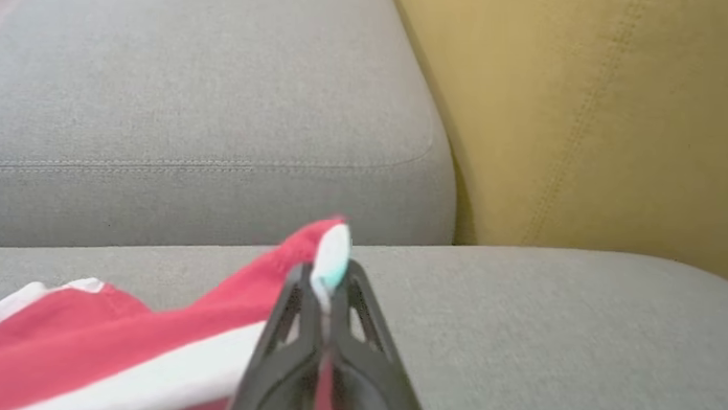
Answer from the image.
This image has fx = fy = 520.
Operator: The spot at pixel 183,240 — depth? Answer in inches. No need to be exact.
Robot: 18 inches.
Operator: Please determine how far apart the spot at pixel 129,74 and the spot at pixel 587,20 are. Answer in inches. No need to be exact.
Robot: 16 inches.
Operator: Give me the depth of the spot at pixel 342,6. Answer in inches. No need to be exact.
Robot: 28 inches.
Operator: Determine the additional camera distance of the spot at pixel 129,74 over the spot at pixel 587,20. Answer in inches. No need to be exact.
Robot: 5 inches.
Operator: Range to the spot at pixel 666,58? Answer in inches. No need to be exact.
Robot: 15 inches.
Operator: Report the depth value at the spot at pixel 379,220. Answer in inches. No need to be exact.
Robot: 20 inches.
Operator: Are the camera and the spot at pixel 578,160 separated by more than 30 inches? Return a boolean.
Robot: False
